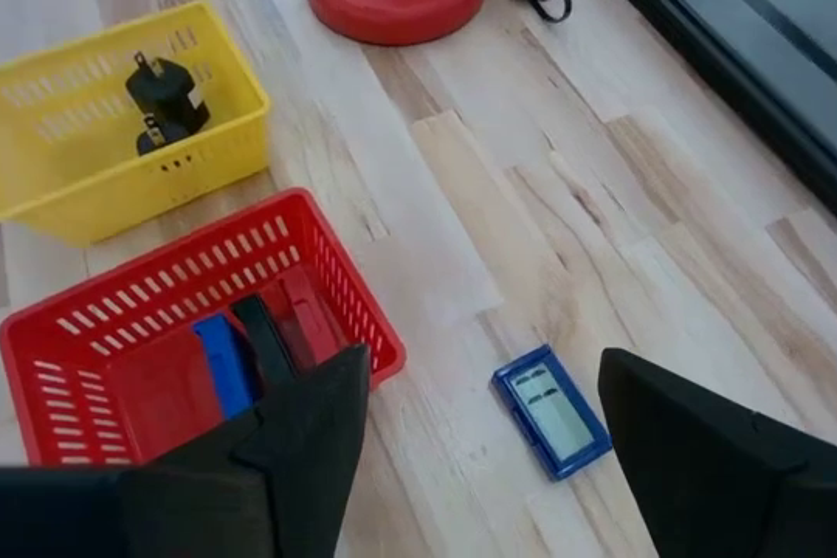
Which is closer to the gripper's fingertips, the black plug or the blue rectangle?
Answer:
the blue rectangle
